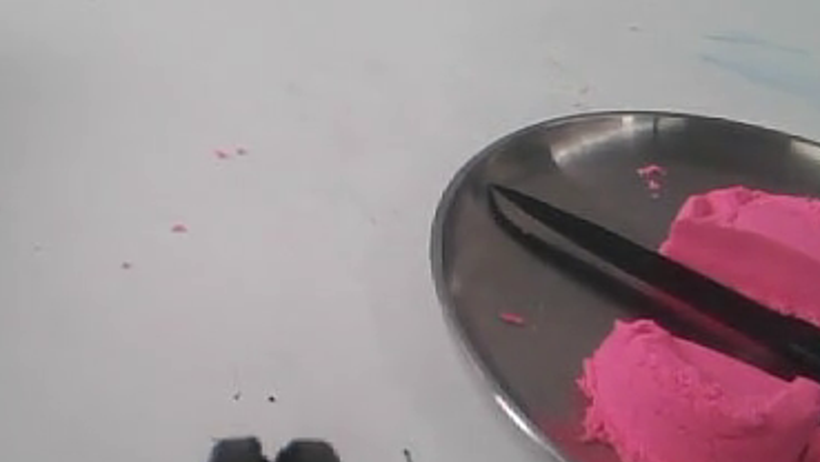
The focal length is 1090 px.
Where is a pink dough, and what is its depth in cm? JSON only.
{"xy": [792, 254], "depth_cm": 38.7}
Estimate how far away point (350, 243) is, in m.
0.44
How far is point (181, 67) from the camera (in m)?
0.54
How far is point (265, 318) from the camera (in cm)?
39.1
